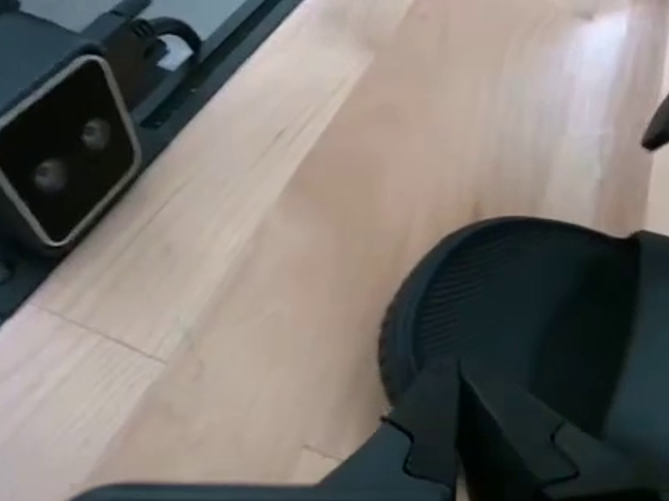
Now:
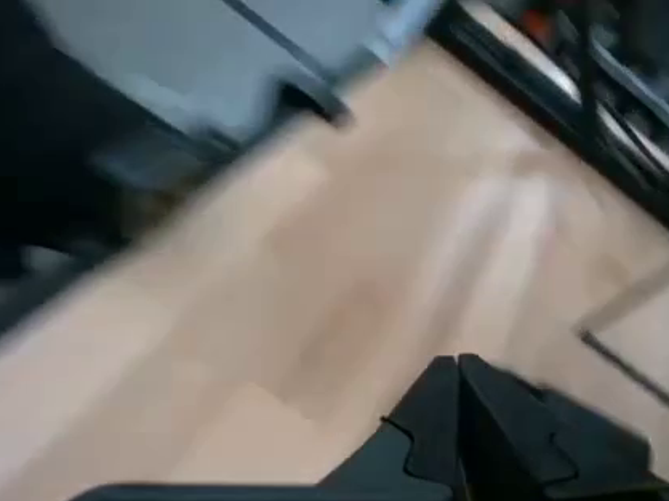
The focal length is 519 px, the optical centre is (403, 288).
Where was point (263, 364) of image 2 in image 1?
[328, 416]
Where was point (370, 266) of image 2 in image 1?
[472, 194]
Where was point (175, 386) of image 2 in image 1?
out of view
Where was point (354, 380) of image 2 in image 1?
hidden
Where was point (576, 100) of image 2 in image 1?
out of view
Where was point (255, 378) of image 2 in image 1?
[319, 448]
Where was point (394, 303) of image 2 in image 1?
hidden
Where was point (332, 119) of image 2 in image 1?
out of view
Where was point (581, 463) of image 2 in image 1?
on the gripper
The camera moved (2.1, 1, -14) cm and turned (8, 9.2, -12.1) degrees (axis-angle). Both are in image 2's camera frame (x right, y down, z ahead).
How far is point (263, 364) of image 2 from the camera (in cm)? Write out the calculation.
Match in image 1: (328, 416)
Lens distortion: small
Without the rotation = (328, 416) rotated by (-8, -9.2, 12.1) degrees = (199, 473)
Parallax in y = 473 - 364 = 109 px
Pixels from centre = 473 - 288 = 185 px
Depth = (focal length * move down - pixels from centre * move ahead) / parallax = (519 * 1 - 185 * (-14)) / 109 = (519 - (-2590)) / 109 = 3109 / 109 = 28.5 cm
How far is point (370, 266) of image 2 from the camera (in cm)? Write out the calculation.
Match in image 1: (472, 194)
Lens distortion: small
Without the rotation = (472, 194) rotated by (-8, -9.2, 12.1) degrees = (399, 275)
Parallax in x = 399 - 370 = 29 px
Pixels from centre = 399 - 403 = -4 px
Depth = (focal length * move right - pixels from centre * move ahead) / parallax = (519 * 2.1 - (-4) * (-14)) / 29 = (1089.9 - 56) / 29 = 1033.9 / 29 = 35.7 cm
